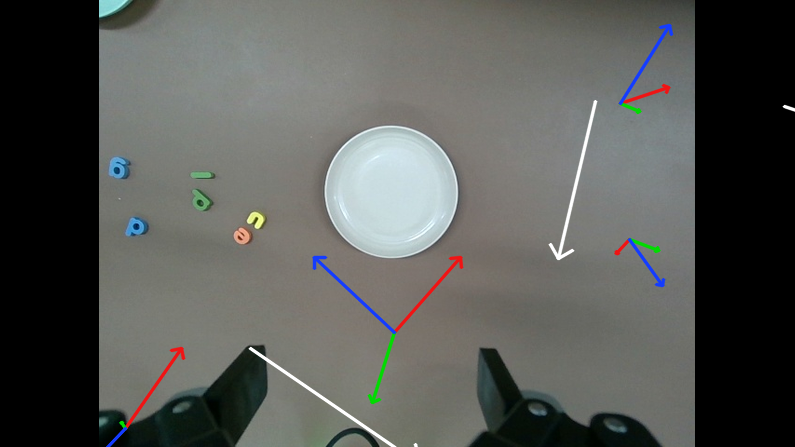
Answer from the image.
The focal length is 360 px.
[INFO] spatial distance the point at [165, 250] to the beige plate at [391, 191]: 388 millimetres
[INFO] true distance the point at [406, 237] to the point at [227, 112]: 335 millimetres
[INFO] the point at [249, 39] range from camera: 523 millimetres
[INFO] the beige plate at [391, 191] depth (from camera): 558 millimetres
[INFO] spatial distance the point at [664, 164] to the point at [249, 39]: 651 millimetres
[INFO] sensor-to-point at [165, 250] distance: 591 millimetres
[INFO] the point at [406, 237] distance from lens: 570 millimetres
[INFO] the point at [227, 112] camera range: 543 millimetres
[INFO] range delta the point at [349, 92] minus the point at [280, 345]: -86 millimetres
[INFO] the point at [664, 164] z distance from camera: 546 millimetres
